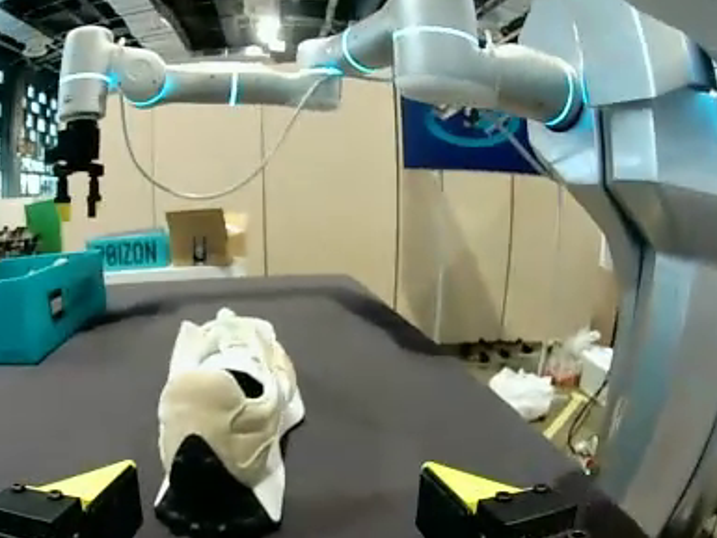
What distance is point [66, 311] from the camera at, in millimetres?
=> 562
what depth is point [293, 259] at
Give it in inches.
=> 94.8
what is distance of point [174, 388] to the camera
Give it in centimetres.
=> 20.6
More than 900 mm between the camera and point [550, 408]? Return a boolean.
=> True
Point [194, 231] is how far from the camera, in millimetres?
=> 1621
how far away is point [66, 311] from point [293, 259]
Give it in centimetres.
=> 185.4
